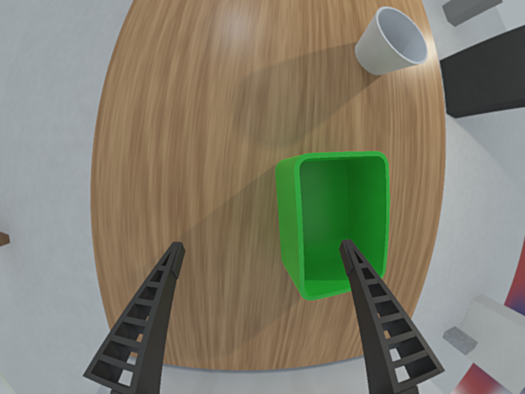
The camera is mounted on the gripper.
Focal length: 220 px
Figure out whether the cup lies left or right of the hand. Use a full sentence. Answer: To grasp the cup, the jaws have to slide right.
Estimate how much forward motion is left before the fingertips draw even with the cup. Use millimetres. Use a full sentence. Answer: Depth-wise, along the approach, the cup lies in front of the fingers by 216 millimetres.
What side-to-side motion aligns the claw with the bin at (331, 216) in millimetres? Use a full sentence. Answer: The lateral move that lines the hand up with the bin is 85 millimetres right.
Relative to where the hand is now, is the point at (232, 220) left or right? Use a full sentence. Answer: The lateral correction needed for the point at (232, 220) is to the left.
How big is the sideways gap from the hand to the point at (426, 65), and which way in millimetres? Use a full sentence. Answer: I need to move sideways to line up with the point at (426, 65), and the move is 287 millimetres right.
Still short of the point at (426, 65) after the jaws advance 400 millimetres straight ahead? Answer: No
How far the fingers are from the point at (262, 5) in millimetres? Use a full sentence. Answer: Measured from the fingertips, the point at (262, 5) is 303 millimetres away.
